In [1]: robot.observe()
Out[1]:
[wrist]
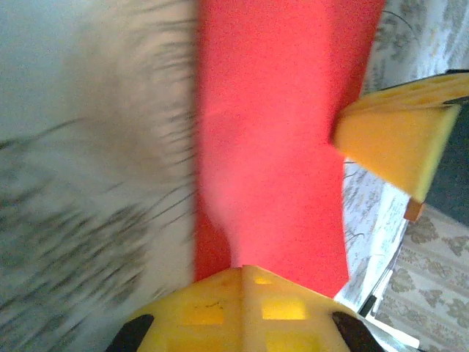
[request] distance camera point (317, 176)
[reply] roughly 120 mm
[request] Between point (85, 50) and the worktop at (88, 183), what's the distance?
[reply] roughly 21 mm
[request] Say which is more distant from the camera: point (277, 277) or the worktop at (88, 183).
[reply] point (277, 277)
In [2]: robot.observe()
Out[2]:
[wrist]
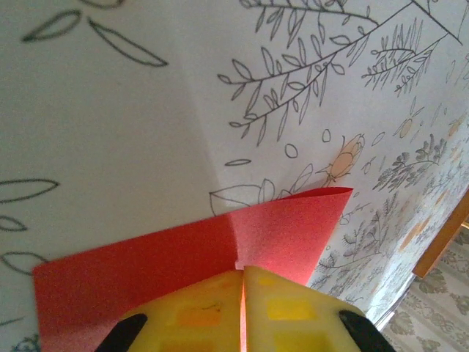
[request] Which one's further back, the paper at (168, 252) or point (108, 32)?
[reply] the paper at (168, 252)
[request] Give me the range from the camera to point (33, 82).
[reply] roughly 35 mm
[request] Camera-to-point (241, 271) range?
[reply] roughly 86 mm
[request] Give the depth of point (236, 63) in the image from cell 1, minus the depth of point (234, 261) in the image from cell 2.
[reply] -23 mm
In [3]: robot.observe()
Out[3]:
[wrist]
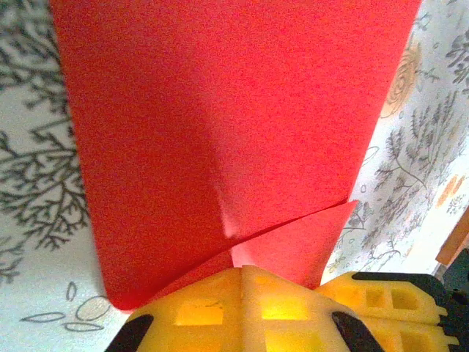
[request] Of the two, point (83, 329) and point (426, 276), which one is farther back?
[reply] point (426, 276)
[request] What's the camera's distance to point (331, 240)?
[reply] roughly 127 mm
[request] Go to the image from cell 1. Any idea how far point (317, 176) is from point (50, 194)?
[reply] roughly 99 mm
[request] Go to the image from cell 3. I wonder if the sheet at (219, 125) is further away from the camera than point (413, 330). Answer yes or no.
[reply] no
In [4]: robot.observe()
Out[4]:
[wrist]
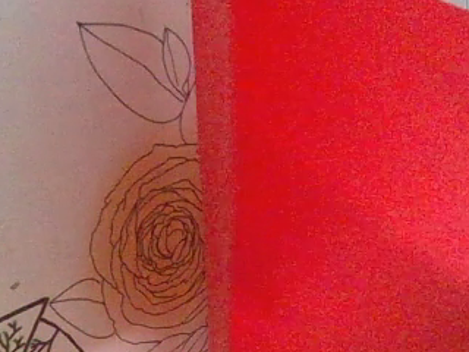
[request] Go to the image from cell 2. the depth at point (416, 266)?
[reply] roughly 480 mm
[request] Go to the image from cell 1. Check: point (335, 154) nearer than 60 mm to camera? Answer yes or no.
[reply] no
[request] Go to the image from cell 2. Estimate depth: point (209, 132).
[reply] roughly 57 mm
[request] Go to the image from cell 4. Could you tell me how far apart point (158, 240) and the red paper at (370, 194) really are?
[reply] roughly 41 mm
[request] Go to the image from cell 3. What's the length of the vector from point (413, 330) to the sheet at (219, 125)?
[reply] roughly 117 mm
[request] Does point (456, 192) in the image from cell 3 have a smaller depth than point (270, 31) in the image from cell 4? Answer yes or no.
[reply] no
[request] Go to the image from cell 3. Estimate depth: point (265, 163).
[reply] roughly 73 mm
